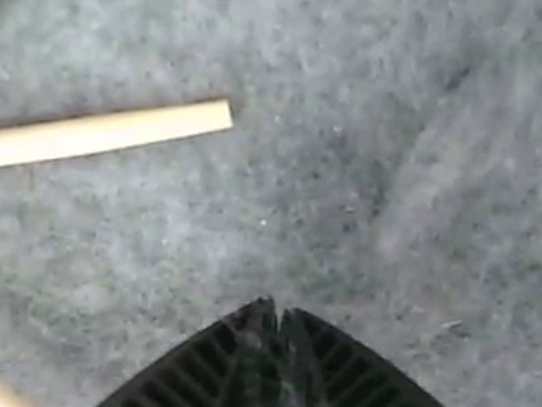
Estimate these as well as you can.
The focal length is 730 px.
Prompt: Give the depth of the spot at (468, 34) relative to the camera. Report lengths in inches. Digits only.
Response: 4.5

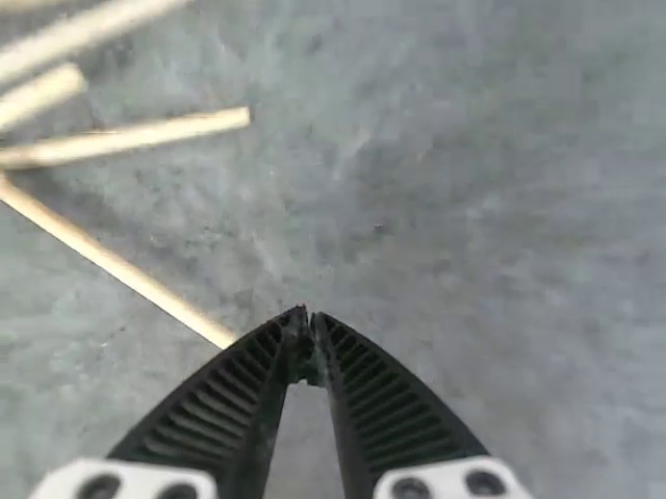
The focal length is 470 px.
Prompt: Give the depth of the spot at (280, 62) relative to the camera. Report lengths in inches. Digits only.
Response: 5.6

